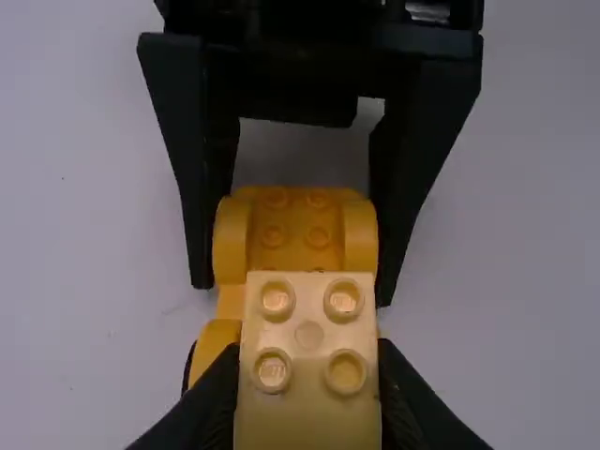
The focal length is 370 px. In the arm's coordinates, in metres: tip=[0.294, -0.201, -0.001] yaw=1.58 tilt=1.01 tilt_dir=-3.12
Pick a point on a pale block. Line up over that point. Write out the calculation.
Pale block: pixel (308, 328)
Spot straight below the gripper: (309, 361)
Offset right in the picture: about 0.000 m
Offset up in the picture: about 0.004 m
Picture right, in the arm's axes = (cos(yaw), sin(yaw)) = (cos(1.58), sin(1.58)) = (-0.009, 1.000)
Picture up, in the arm's axes = (-sin(yaw), cos(yaw)) = (-1.000, -0.009)
Move = offset right * picture right + offset up * picture up = 0.000 * (-0.009, 1.000) + 0.004 * (-1.000, -0.009) = (-0.004, 0.000) m
Goal = tip + move = (0.294, -0.201) + (-0.004, 0.000) = (0.290, -0.201) m
Distance to move = sqrt((-0.004)^2 + 0.000^2) = 0.004 m
Lined up before the move (within 0.02 m)? 0.004 < 0.02, so yes
